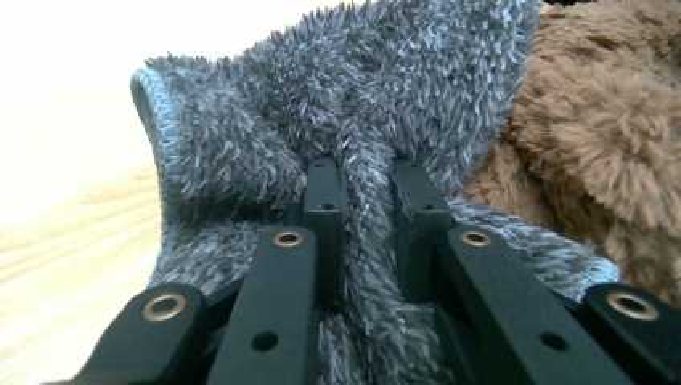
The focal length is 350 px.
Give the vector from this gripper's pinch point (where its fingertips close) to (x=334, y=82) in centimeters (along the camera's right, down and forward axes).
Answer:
(-0.7, -3.3, 1.0)

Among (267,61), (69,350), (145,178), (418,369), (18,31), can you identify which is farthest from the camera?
(18,31)

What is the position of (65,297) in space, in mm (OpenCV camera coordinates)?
(-136, 52, 170)

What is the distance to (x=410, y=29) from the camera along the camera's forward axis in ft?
0.366

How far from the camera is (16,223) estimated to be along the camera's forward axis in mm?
186

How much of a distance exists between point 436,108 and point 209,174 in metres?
0.069

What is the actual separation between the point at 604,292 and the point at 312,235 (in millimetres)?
56

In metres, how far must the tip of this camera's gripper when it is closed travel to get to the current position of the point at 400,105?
0.026

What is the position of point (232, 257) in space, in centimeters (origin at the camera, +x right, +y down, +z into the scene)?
(-3.0, 1.8, 9.8)

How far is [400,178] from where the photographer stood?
95mm

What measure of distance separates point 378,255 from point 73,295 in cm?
16.7

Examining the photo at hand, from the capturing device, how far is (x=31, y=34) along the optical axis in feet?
0.875

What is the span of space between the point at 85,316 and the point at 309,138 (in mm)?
147

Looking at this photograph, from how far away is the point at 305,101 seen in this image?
117 millimetres

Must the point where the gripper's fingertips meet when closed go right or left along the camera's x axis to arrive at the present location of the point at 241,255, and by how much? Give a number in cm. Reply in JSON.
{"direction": "left", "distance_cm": 3.3}

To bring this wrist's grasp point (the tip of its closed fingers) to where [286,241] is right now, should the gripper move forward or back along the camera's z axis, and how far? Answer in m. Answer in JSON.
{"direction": "back", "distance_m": 0.031}

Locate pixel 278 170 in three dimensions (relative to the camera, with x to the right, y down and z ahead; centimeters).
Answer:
(-1.9, -0.7, 10.8)

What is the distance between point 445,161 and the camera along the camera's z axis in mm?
107

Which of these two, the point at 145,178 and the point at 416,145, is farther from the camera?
the point at 145,178

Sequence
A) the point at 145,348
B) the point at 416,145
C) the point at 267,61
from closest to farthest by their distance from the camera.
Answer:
the point at 145,348 → the point at 416,145 → the point at 267,61

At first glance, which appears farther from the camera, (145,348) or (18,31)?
(18,31)

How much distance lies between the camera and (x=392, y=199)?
0.317 ft

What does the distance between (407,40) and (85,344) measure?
0.622ft

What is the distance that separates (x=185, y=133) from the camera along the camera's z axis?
9.9 cm

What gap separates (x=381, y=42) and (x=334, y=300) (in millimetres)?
84

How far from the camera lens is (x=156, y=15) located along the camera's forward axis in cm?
30.1

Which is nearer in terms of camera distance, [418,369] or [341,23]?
[418,369]
